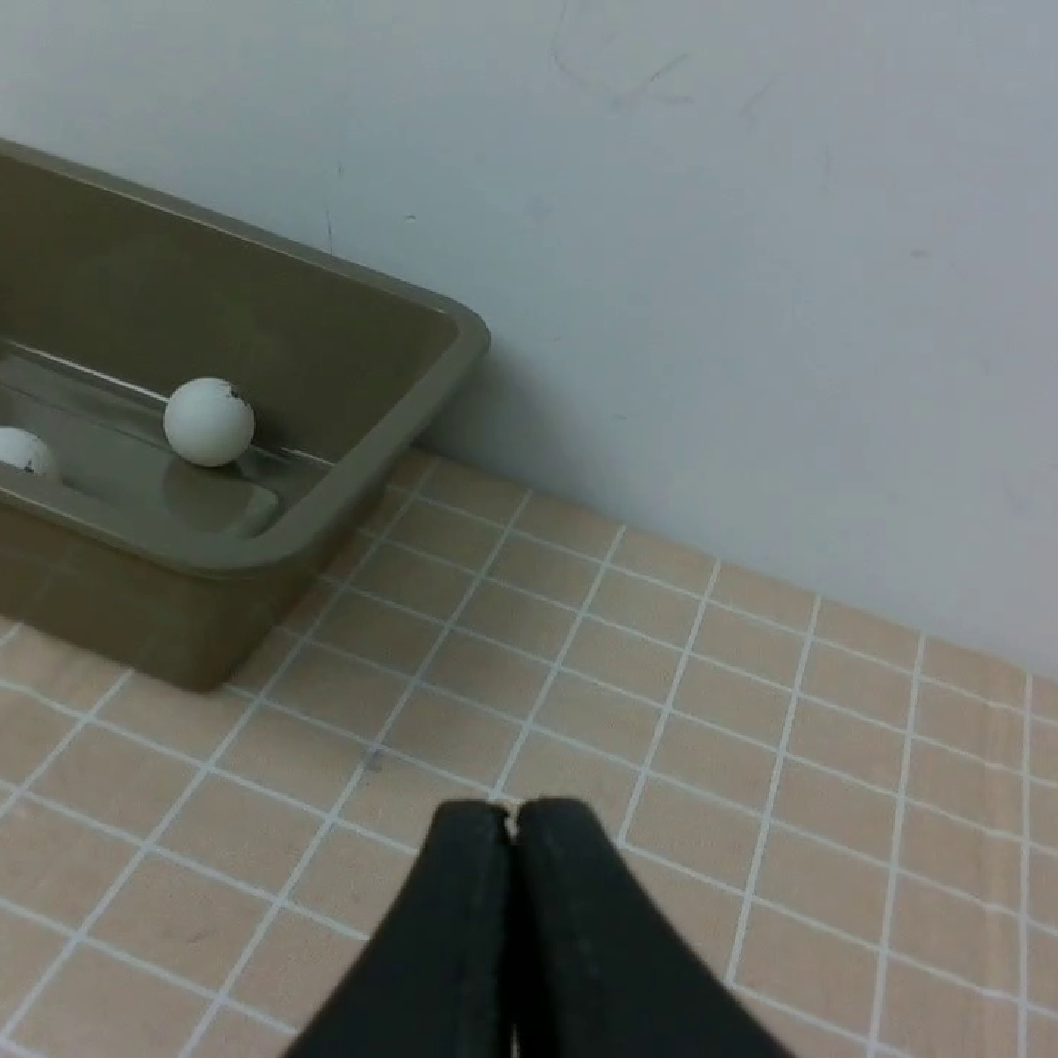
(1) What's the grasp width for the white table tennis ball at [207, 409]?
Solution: 3.9 centimetres
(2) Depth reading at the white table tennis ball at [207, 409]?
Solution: 58.6 centimetres
